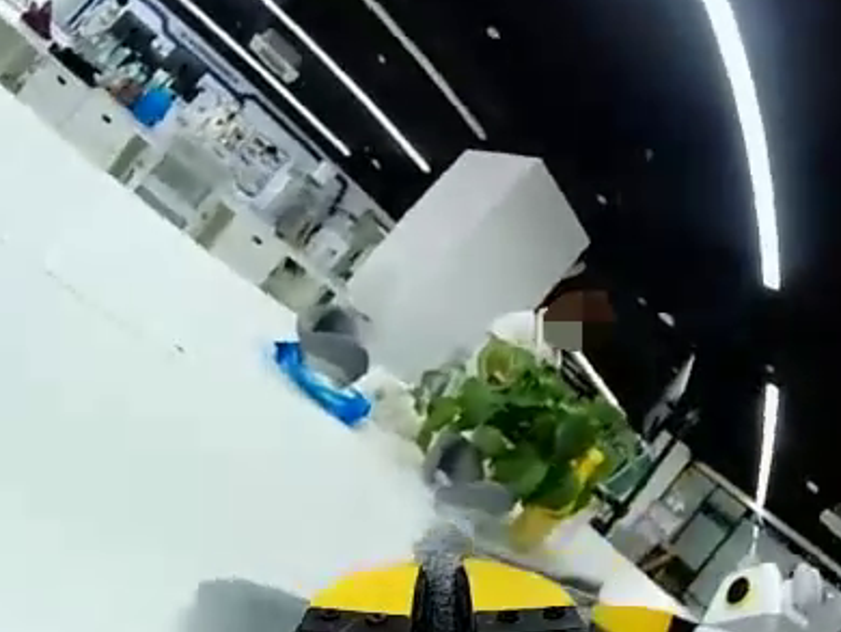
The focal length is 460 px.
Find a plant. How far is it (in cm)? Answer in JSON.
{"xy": [520, 413], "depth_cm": 70.4}
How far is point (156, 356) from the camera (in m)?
0.360
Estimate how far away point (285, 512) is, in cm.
32.9
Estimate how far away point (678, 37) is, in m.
1.735
